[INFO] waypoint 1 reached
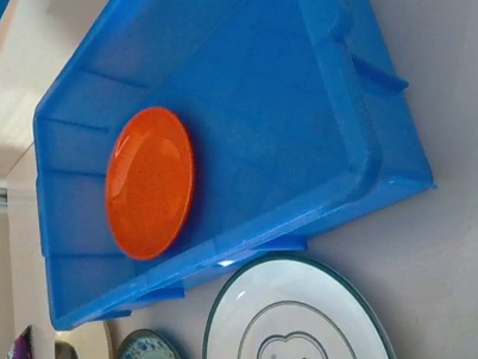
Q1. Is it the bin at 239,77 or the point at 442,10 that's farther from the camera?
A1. The bin at 239,77.

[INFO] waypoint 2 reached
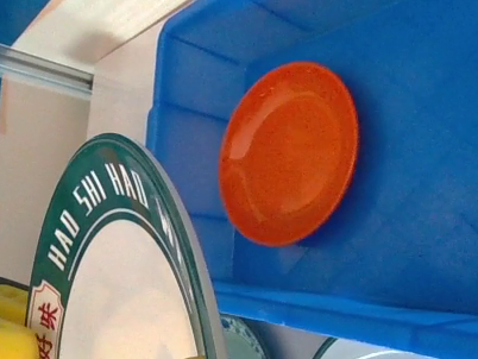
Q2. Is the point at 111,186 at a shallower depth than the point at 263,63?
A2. Yes.

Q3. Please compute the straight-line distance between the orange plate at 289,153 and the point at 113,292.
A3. Roughly 25.9 cm.

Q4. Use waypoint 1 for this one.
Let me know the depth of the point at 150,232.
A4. Roughly 46.0 cm.

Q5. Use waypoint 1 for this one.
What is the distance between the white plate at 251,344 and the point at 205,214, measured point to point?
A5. Roughly 12.3 cm.

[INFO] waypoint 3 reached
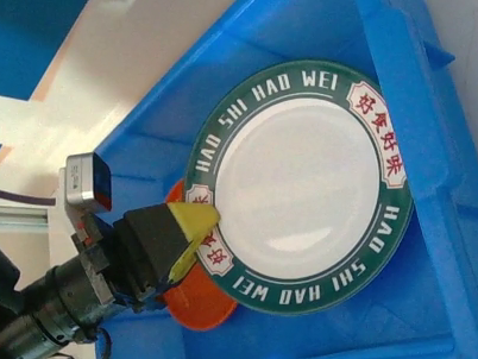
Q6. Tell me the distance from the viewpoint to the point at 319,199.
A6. Roughly 32.7 cm.

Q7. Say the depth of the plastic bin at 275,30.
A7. Roughly 32.7 cm.

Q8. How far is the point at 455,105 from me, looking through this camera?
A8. Roughly 27.8 cm.

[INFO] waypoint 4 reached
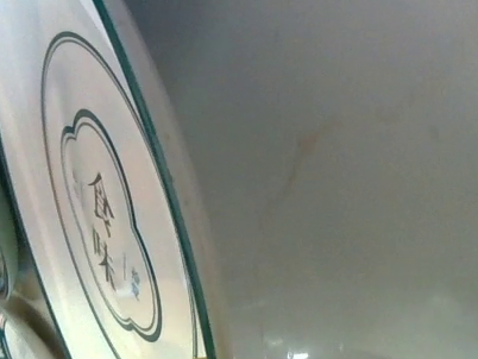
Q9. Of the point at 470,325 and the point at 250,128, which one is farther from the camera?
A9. The point at 250,128.

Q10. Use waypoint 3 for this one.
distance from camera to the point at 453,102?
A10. Roughly 28.0 cm.

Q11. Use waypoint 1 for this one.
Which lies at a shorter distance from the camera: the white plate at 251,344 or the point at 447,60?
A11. The point at 447,60.

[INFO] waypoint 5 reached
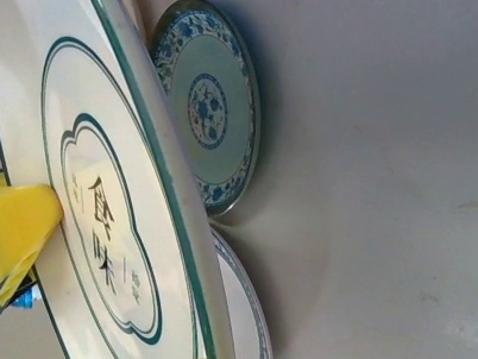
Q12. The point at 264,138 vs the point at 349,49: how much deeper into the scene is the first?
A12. Roughly 6.4 cm.

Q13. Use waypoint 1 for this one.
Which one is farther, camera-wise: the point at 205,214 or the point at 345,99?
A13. The point at 205,214.

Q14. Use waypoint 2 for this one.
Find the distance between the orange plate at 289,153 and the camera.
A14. Roughly 39.7 cm.

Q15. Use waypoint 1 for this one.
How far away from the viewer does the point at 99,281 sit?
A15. Roughly 46.7 cm.

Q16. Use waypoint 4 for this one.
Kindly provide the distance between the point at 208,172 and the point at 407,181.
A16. Roughly 5.5 cm.

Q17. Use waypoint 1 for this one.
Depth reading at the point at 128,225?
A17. Roughly 48.5 cm.

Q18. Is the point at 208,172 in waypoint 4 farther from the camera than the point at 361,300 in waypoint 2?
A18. No.

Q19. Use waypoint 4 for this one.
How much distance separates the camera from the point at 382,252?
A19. Roughly 9.7 cm.

